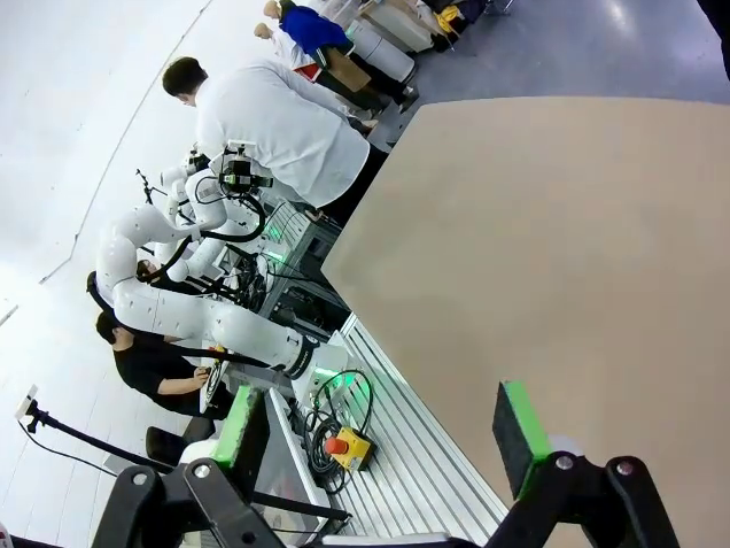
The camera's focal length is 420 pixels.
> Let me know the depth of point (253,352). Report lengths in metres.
The camera is separated from point (253,352) by 1.016 metres.
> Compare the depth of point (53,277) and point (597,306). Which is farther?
Looking at point (53,277) and point (597,306), the one further back is point (53,277).
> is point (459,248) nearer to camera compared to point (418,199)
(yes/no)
yes
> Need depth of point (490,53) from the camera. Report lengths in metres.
The depth at point (490,53) is 2.897 metres.
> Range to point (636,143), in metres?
The camera's distance to point (636,143) comes out to 0.500 metres.
